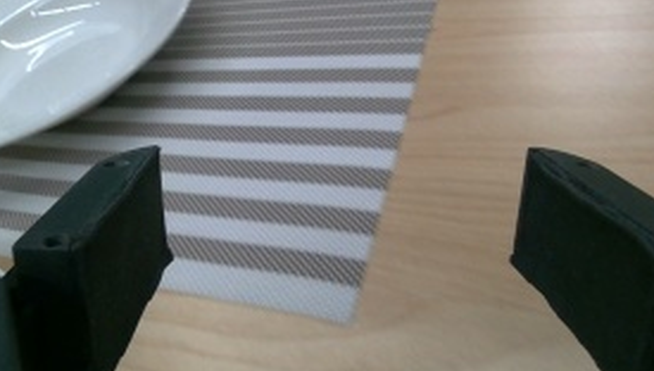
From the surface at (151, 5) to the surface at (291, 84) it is 132 mm.
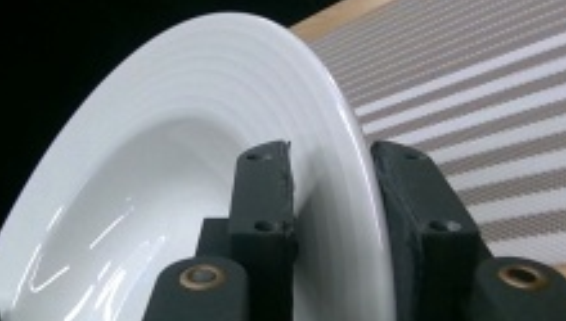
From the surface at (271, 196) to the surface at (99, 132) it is 143 mm.
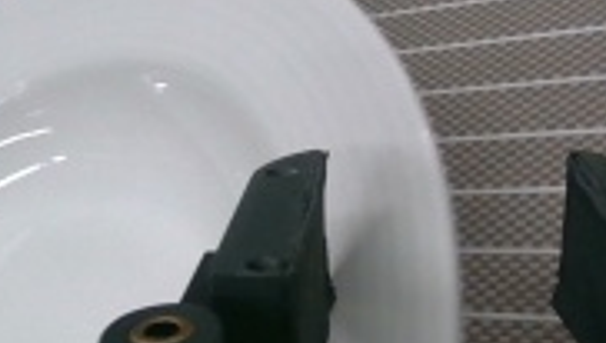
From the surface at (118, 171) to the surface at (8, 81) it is 41 mm.
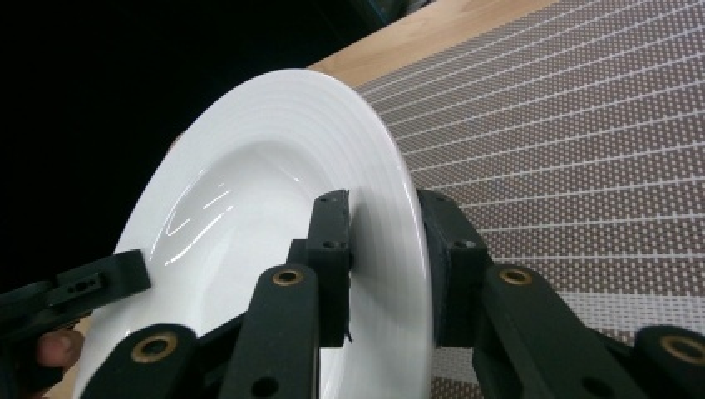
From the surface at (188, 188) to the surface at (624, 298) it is 194 mm.
